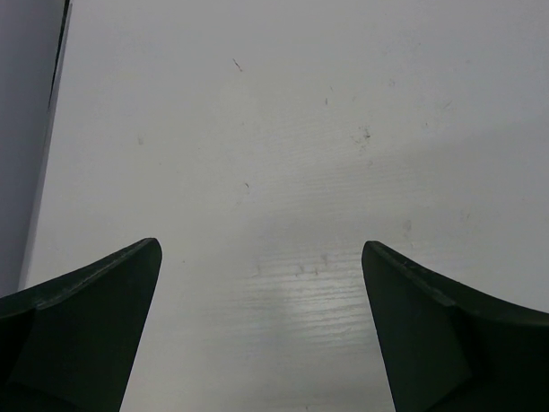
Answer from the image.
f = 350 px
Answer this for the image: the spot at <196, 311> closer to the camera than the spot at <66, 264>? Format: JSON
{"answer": true}
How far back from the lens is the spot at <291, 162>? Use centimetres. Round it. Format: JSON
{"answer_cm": 26}
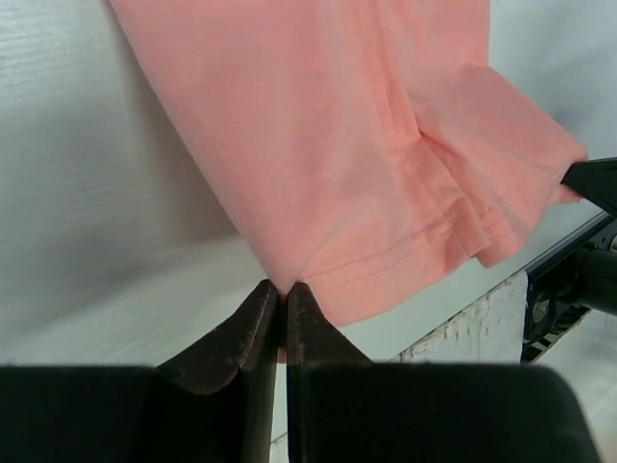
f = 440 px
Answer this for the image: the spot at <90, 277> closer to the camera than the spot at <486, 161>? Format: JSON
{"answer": true}
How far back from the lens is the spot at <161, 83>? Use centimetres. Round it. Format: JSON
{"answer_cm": 17}
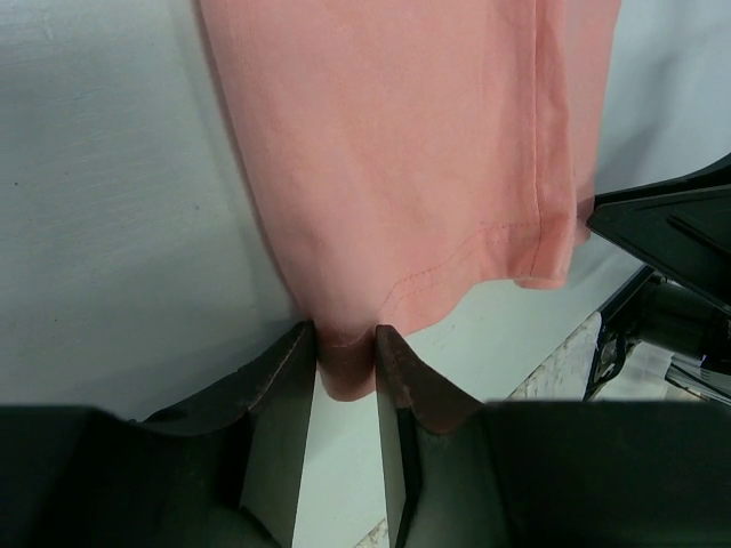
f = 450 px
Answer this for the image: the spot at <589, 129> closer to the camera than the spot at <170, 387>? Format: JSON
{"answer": false}
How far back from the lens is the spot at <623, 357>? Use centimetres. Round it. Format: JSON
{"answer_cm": 42}
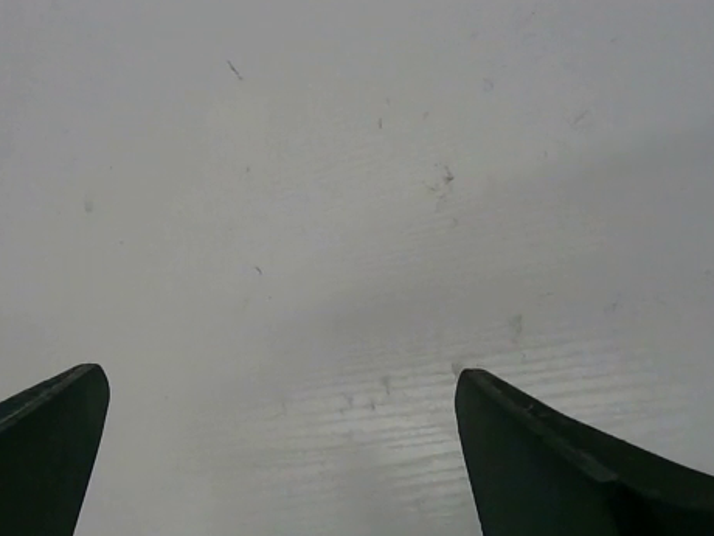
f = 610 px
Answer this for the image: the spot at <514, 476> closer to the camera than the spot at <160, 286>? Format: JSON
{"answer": true}
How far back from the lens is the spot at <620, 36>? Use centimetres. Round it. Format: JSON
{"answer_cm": 28}
